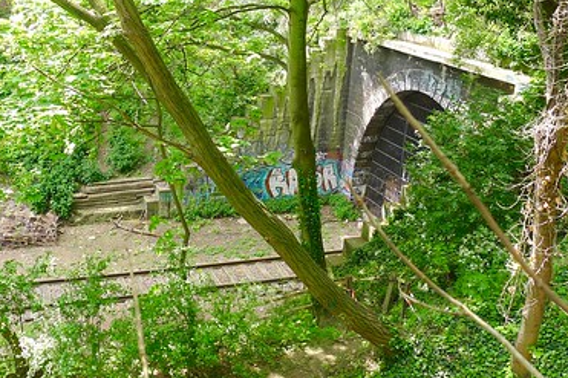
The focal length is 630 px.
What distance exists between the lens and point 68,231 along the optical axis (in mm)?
15862

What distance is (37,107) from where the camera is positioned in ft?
19.3

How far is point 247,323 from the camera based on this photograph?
748 cm

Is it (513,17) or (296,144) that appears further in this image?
(296,144)

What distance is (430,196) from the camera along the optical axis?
954 centimetres

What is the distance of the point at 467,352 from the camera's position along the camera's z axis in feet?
23.2

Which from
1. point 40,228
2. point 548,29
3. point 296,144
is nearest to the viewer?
point 548,29

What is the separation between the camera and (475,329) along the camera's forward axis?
289 inches

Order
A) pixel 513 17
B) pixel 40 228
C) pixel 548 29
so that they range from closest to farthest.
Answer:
pixel 548 29
pixel 513 17
pixel 40 228

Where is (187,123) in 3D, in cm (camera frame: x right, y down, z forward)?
(-89, -61, 575)

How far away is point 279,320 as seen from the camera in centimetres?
903

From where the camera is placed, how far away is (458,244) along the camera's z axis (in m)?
8.76

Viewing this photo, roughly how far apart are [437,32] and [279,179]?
628cm

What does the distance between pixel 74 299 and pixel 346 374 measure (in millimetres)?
3409

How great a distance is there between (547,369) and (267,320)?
12.6 ft

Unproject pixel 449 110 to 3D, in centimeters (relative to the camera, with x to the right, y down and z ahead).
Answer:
(267, -128, 1070)

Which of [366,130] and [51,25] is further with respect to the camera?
[366,130]

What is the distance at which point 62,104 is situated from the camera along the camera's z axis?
6.10 meters

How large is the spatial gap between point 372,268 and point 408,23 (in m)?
6.65

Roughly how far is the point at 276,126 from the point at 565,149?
13.2 m

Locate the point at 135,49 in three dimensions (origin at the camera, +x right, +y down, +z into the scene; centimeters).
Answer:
(-128, -120, 533)

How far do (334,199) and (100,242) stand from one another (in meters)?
6.47

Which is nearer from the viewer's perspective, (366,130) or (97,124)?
(97,124)
